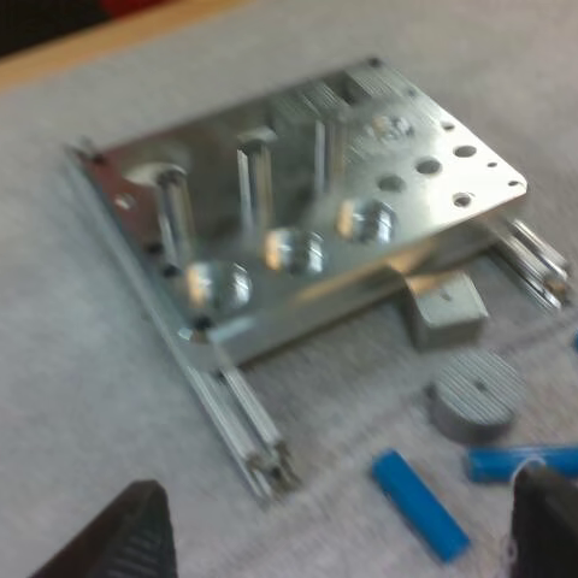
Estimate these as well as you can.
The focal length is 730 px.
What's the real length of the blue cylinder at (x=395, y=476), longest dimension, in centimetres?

6cm

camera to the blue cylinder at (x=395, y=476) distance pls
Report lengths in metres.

0.39m

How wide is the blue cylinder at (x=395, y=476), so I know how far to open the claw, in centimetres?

2cm

